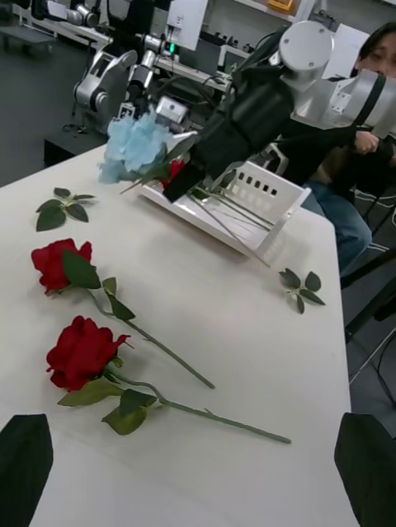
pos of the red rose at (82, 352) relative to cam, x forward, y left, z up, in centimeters 34.7, 12.3, -9.5
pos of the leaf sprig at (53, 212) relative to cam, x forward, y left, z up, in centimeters 61.4, 27.2, 9.7
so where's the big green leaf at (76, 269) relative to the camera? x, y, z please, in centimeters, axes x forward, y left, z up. 43.9, 16.3, -0.8
